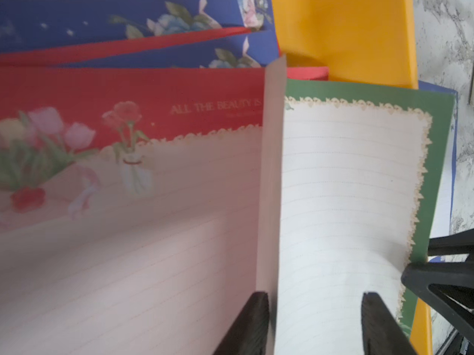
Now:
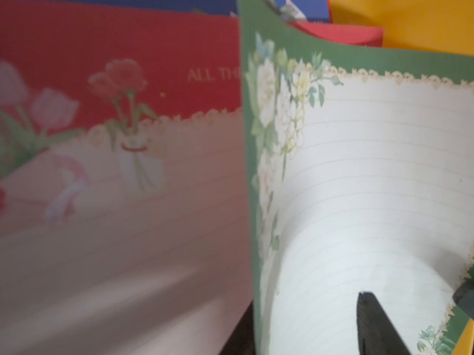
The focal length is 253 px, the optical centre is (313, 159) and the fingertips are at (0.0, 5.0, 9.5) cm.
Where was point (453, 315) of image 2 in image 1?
[404, 300]
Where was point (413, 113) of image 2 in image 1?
[349, 129]
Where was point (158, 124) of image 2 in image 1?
[149, 145]
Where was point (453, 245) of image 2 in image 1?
[395, 236]
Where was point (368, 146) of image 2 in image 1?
[318, 157]
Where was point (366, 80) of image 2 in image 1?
[312, 105]
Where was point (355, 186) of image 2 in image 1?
[310, 191]
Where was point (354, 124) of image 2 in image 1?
[305, 139]
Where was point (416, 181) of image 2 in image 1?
[359, 184]
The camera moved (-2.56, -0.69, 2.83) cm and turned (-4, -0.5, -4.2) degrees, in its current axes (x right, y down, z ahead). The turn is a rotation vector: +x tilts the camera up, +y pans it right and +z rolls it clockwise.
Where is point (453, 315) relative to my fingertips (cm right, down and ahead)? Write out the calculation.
In image 1: (404, 300)
Lens distortion: small
Corrected for the turn = (404, 300) rotated by (4, 0.5, 4.2) degrees = (394, 284)
Disparity in x = 394 - 453 = -59 px
Pixels from centre = 394 - 313 = 81 px
Depth = (focal length · move right - pixels from centre · move ahead) / disparity = (253 · (-2.56) - 81 · 2.83) / (-59) = (-647.68 - 229.23) / (-59) = -876.91 / (-59) = 14.9 cm
Right of the camera ≈ 8.3 cm
Down from the camera ≈ 8.6 cm
From the fingertips = (right, down, depth) - fingertips = (8.3, 8.6, 14.9) - (0.0, 5.0, 9.5) = (8.3, 3.6, 5.4) cm
Between the fingers? no
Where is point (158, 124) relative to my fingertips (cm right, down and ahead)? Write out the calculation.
In image 1: (149, 145)
Lens distortion: small
Corrected for the turn = (149, 145) rotated by (4, 0.5, 4.2) degrees = (153, 115)
Disparity in y = 115 - 124 = -9 px, too small to triangulate
Depth ≈ 7.7 cm
Right of the camera = (x - centre x) · depth / focal length = (158 - 313) · 7.7 / 253 = -4.7 cm
Down from the camera = (y - centre y) · depth / focal length = (124 - 159) · 7.7 / 253 = -1.1 cm
From the fingertips = (right, down, depth) - fingertips = (-4.7, -1.1, 7.7) - (0.0, 5.0, 9.5) = (-4.7, -6.1, -1.8) cm
Between the fingers? no
